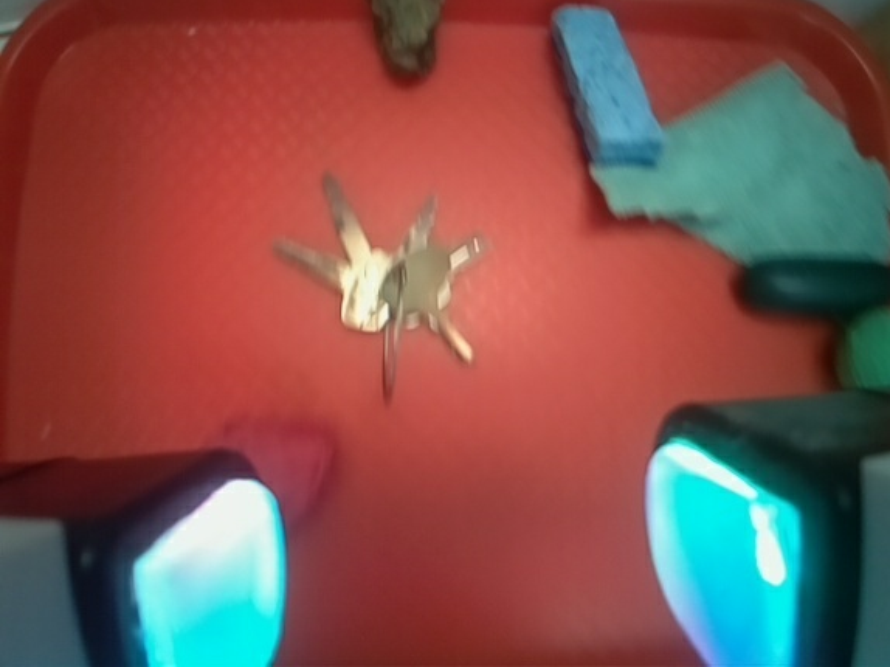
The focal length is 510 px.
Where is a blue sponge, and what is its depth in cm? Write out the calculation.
Pixel: (603, 86)
Edge pixels: (571, 97), (639, 76)
Apparent size = sqrt((639 - 571)^2 + (97 - 76)^2) = 71 px
Actual size: about 2.9 cm
Depth = focal length * actual size / apparent size = 510 * 2.9 / 71 = 20.8 cm
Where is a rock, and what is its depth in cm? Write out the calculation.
Pixel: (405, 19)
Edge pixels: (376, 33), (440, 16)
Apparent size = sqrt((440 - 376)^2 + (33 - 16)^2) = 66 px
Actual size: about 2.8 cm
Depth = focal length * actual size / apparent size = 510 * 2.8 / 66 = 21.6 cm
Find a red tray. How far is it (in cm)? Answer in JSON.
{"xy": [188, 95], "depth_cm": 21.1}
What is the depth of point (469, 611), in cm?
19.2
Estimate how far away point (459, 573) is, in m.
0.194
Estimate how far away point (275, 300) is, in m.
0.202
